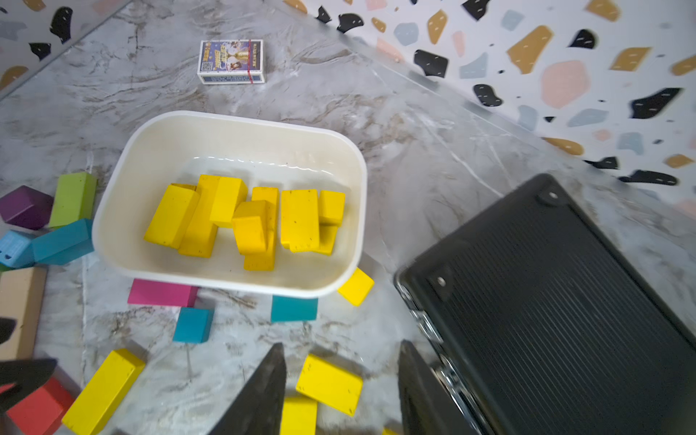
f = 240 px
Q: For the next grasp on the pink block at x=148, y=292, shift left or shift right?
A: Confirmed: left.
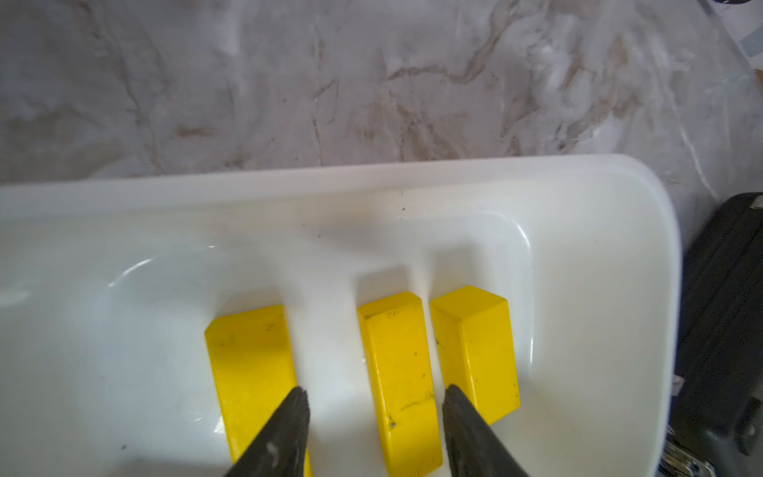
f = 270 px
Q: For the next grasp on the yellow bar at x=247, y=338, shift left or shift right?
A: Confirmed: left.
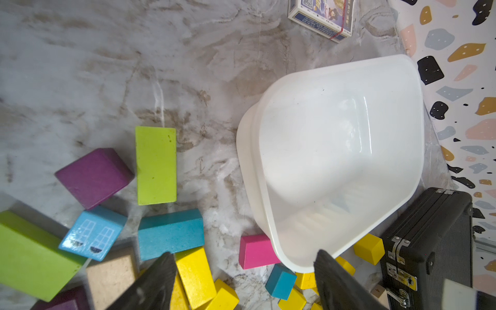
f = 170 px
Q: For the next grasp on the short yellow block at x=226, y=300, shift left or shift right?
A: Confirmed: left.
